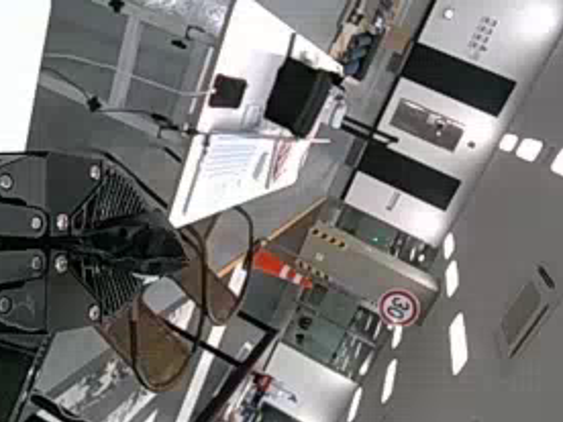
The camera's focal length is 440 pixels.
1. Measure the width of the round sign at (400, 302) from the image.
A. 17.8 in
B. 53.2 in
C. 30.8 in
A.
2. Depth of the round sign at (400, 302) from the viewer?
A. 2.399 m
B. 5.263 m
B.
